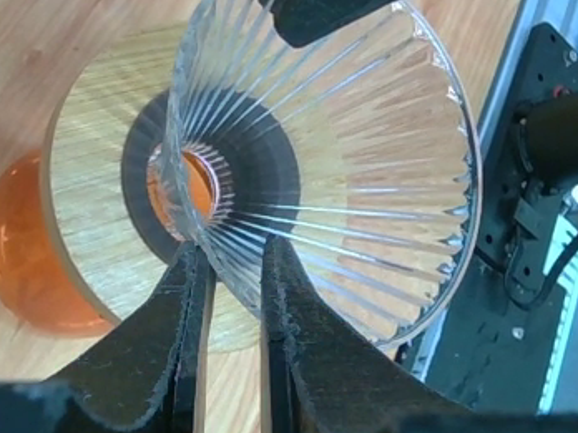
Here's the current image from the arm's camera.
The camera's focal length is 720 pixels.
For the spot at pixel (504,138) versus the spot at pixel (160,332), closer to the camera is the spot at pixel (160,332).
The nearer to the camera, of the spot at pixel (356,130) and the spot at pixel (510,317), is the spot at pixel (356,130).
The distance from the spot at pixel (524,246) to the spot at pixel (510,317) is 49 mm.
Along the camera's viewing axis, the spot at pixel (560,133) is 478 mm out.
